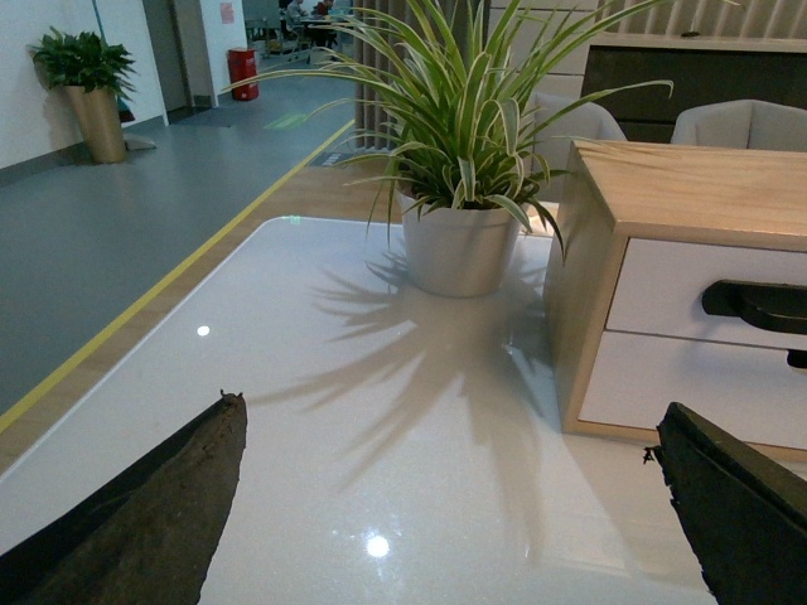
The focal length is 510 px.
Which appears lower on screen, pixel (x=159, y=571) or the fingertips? In the frame, pixel (x=159, y=571) appears lower than the fingertips.
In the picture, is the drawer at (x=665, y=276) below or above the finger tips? In the picture, the drawer at (x=665, y=276) is above the finger tips.
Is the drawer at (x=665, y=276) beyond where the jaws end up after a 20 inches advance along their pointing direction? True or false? False
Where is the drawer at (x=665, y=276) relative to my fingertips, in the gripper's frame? Using the gripper's own axes, the move from the fingertips to the drawer at (x=665, y=276) is 7.3 inches to the right, 3.7 inches down and 10.0 inches forward.
